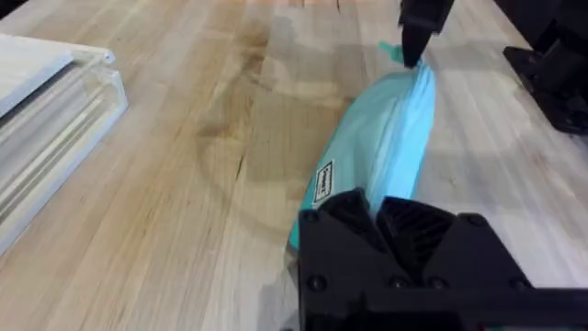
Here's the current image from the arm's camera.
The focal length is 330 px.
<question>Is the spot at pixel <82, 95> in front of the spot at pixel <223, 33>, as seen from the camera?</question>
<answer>Yep.</answer>
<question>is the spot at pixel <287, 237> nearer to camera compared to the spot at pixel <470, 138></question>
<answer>Yep.</answer>
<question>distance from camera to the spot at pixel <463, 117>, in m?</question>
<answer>0.396</answer>
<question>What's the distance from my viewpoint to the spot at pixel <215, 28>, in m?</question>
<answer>0.455</answer>
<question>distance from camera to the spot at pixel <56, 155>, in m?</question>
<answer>0.273</answer>
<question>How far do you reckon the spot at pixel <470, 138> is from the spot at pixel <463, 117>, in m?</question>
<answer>0.035</answer>
